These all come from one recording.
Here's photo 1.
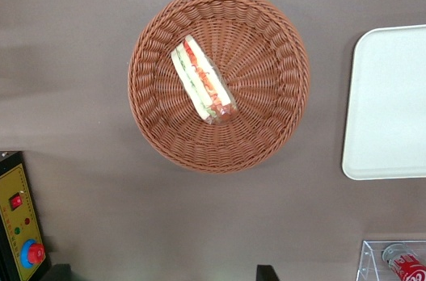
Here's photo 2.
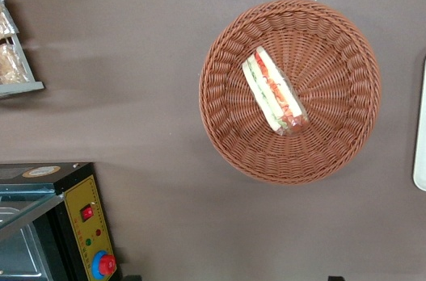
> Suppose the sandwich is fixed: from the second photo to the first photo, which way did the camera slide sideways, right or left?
Right.
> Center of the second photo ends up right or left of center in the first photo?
Left.
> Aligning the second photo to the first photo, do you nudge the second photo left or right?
Left.
